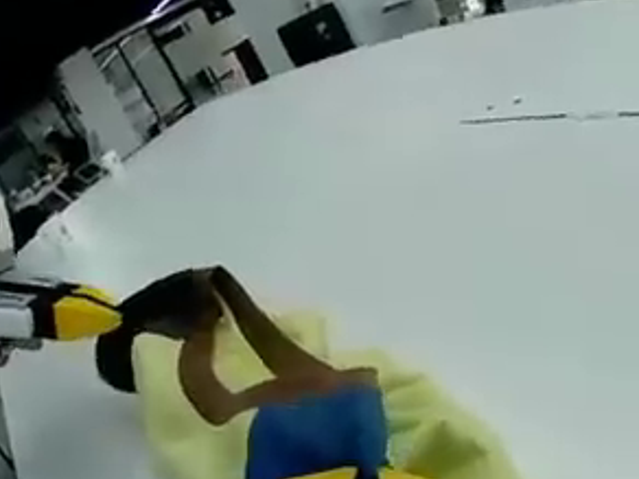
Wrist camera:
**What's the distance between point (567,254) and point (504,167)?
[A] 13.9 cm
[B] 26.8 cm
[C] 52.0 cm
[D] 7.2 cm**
[A] 13.9 cm

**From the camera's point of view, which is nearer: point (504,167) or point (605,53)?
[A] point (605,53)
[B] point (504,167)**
[B] point (504,167)

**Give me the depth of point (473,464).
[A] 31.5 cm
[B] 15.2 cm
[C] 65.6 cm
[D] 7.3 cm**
[B] 15.2 cm

